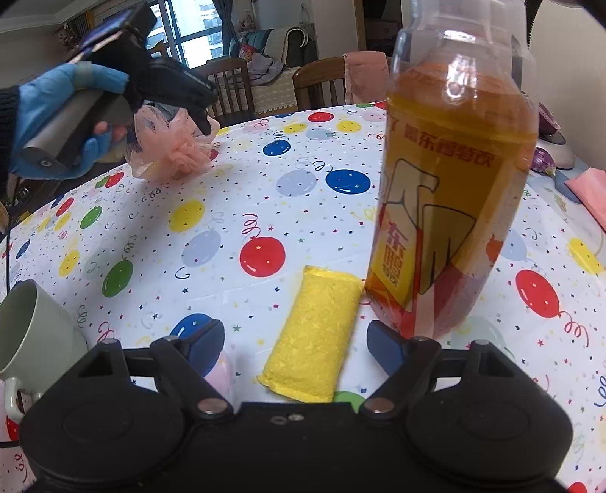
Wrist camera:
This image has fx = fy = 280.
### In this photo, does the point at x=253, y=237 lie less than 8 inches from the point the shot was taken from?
nope

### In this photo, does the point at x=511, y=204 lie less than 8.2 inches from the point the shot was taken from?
yep

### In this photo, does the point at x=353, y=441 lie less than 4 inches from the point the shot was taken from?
yep

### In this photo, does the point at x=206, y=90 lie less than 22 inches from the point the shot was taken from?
yep

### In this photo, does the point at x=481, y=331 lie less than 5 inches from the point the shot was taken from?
nope

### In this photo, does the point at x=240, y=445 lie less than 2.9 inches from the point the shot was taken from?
yep

